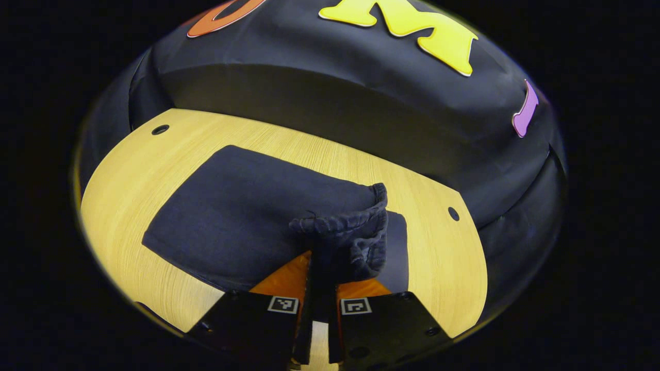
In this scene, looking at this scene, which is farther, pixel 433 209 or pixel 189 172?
pixel 433 209

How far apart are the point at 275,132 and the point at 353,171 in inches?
8.18

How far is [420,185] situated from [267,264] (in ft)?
1.345

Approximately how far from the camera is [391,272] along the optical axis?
185mm

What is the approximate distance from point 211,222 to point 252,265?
0.074 metres

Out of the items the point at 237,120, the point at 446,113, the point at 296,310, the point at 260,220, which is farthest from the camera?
the point at 237,120

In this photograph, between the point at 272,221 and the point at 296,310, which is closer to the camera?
the point at 296,310

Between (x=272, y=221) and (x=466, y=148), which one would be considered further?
(x=466, y=148)

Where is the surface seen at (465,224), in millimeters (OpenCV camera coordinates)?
(400, 118, 351)

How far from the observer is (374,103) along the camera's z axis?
289 millimetres

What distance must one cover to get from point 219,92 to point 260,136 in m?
0.200

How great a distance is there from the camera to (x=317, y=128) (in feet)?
1.222

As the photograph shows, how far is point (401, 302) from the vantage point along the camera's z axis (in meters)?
0.065

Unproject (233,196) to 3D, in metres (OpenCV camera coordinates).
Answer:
(-0.125, 0.010, 0.189)

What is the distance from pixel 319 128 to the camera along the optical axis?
1.225 ft

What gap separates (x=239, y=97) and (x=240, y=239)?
368 millimetres

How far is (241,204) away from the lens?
0.608 feet

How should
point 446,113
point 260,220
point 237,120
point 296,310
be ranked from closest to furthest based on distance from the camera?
1. point 296,310
2. point 260,220
3. point 446,113
4. point 237,120

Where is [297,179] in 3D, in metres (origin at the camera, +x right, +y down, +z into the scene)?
(-0.049, -0.018, 0.247)

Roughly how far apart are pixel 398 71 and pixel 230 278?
43.7 cm

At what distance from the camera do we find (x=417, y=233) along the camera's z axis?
0.898 feet

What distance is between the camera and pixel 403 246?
8.91 inches

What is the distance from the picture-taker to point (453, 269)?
0.763ft
